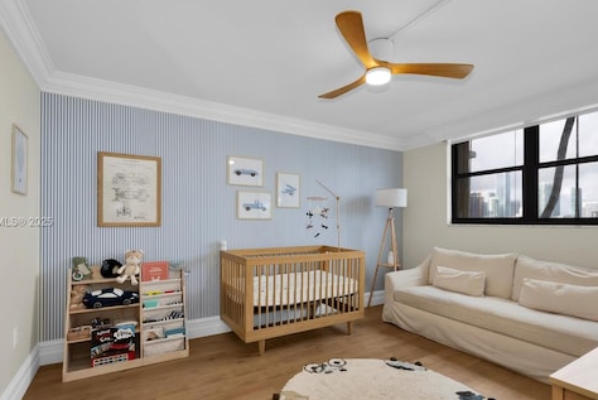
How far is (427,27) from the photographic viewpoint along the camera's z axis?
200 cm

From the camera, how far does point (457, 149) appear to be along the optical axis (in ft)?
13.5

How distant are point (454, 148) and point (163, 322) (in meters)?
3.92

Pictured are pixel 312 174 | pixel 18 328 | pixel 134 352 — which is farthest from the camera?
pixel 312 174

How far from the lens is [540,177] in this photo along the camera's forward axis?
130 inches

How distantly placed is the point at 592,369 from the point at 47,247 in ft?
11.0

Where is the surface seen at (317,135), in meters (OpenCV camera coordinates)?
(0.22, -0.77, 3.91)

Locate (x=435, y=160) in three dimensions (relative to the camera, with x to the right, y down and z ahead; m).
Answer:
(1.81, -0.50, 4.23)

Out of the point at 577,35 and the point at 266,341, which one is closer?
the point at 577,35

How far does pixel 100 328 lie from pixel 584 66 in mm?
4262

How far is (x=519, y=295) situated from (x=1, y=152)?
13.4 ft

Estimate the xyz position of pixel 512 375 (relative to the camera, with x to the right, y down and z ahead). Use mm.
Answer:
(1640, 1357, 2322)

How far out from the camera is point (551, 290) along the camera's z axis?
8.48ft

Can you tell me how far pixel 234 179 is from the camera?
10.9 ft

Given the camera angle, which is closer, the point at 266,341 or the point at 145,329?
the point at 145,329

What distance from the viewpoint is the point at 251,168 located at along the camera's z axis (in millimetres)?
3427

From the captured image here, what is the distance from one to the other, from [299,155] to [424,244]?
2.12 meters

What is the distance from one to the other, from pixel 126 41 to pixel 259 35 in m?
0.89

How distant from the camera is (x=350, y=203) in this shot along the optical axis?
4158mm

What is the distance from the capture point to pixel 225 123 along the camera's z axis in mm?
3317

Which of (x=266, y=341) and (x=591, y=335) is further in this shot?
(x=266, y=341)

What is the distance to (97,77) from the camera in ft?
8.81

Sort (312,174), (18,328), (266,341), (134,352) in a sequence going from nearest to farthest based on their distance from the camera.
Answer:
(18,328) → (134,352) → (266,341) → (312,174)
